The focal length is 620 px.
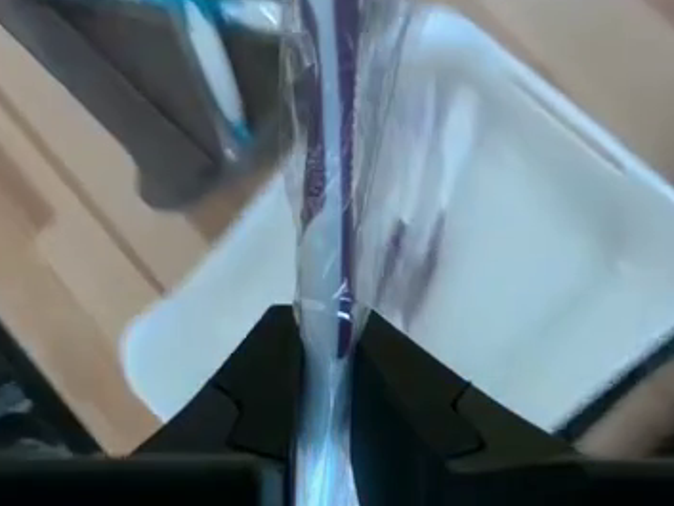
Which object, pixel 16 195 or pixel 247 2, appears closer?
pixel 247 2

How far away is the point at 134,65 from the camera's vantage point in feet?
1.03

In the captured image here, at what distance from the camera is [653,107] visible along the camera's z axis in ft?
0.91

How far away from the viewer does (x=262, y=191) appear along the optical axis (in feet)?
1.03

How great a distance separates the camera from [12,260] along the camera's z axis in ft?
1.17

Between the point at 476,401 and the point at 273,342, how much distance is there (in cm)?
2.9

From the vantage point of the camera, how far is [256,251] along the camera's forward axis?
32.0 cm

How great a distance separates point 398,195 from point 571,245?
0.08 meters

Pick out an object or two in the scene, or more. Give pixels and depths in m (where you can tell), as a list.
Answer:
- white tray (606, 264): 0.288 m
- clear-wrapped toothbrush (329, 109)

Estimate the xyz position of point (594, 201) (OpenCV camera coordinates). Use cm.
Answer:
(11.1, -2.3, 28.4)

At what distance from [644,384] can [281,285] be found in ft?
0.57

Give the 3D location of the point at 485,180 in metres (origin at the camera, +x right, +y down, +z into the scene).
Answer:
(0.067, -0.033, 0.290)

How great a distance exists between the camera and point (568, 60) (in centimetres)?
27.9

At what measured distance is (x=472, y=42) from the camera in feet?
0.93

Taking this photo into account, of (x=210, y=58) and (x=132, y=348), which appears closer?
(x=132, y=348)

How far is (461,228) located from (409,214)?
0.02 meters

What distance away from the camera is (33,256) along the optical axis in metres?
0.35

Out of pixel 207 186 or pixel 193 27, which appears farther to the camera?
pixel 207 186
